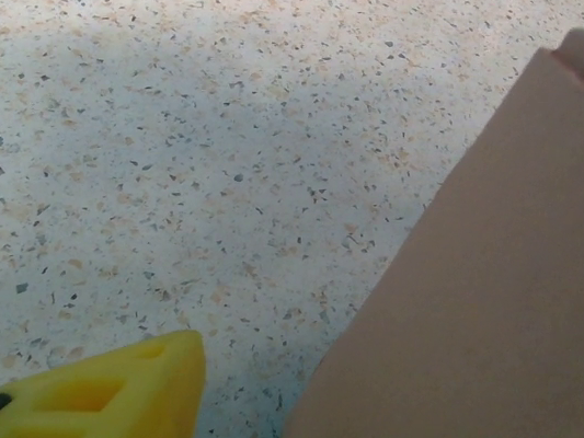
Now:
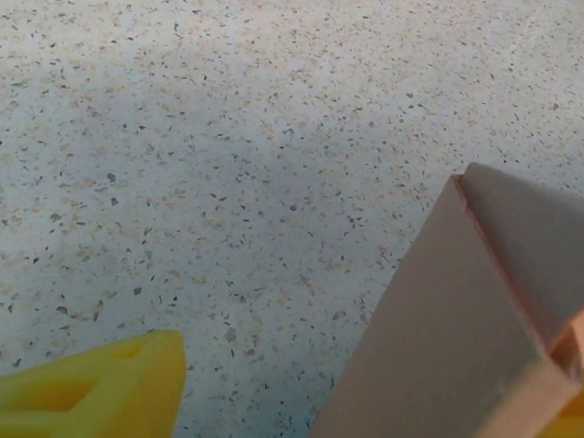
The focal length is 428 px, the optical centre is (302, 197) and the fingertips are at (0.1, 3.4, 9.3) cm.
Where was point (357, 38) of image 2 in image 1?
out of view
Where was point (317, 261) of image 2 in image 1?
[266, 244]
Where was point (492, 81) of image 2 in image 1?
[487, 30]
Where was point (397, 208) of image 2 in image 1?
[370, 178]
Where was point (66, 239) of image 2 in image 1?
out of view
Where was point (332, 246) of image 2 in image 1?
[287, 226]
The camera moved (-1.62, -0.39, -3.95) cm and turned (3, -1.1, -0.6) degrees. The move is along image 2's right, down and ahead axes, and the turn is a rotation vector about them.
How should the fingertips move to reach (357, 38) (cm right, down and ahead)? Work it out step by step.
Match in image 1: out of view, so can't triangulate
Depth by eye: about 26.9 cm
Right of the camera = (x - centre x) * depth / focal length = (357 - 302) * 26.9 / 428 = 3.5 cm
Down from the camera = (y - centre y) * depth / focal length = (38 - 197) * 26.9 / 428 = -10.0 cm
Offset = (right, down, depth) - fingertips = (3.5, -10.0, 26.9) - (0.1, 3.4, 9.3) = (3.4, -13.4, 17.6) cm
Between the fingers? no
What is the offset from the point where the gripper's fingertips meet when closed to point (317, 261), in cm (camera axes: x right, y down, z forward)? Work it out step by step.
Match in image 1: (266, 244)
Lens distortion: small
With the camera's turn undone = (266, 244) rotated by (-3, 1.1, 0.6) degrees = (273, 266)
Disparity in x = 273 - 317 = -44 px
Pixels from centre = 273 - 302 = -29 px
Depth = (focal length * move right - pixels from centre * move ahead) / disparity = (428 * (-1.62) - (-29) * (-3.95)) / (-44) = (-693.36 - 114.55) / (-44) = -807.91 / (-44) = 18.4 cm
Right of the camera = (x - centre x) * depth / focal length = (317 - 302) * 18.4 / 428 = 0.6 cm
Down from the camera = (y - centre y) * depth / focal length = (261 - 197) * 18.4 / 428 = 2.8 cm
Offset = (right, down, depth) - fingertips = (0.6, 2.8, 18.4) - (0.1, 3.4, 9.3) = (0.5, -0.6, 9.1) cm
Between the fingers? no
